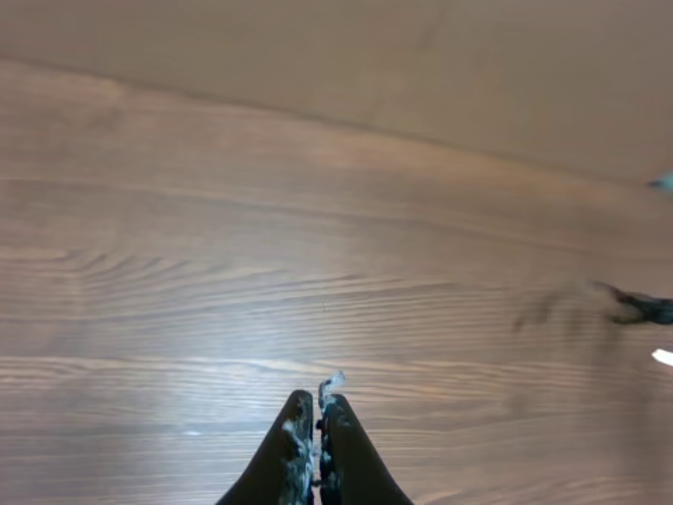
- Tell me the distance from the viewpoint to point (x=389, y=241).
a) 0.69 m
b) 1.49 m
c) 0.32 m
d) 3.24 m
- a) 0.69 m
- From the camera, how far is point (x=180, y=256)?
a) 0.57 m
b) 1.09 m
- a) 0.57 m
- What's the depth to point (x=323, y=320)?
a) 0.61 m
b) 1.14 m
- a) 0.61 m
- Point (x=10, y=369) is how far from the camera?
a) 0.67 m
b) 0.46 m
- b) 0.46 m
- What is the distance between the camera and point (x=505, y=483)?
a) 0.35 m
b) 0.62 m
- b) 0.62 m
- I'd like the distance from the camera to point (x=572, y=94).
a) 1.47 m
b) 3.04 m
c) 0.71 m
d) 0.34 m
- c) 0.71 m
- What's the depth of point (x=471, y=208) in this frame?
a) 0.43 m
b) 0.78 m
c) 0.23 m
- b) 0.78 m
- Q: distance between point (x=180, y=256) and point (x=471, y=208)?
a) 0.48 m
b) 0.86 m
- a) 0.48 m
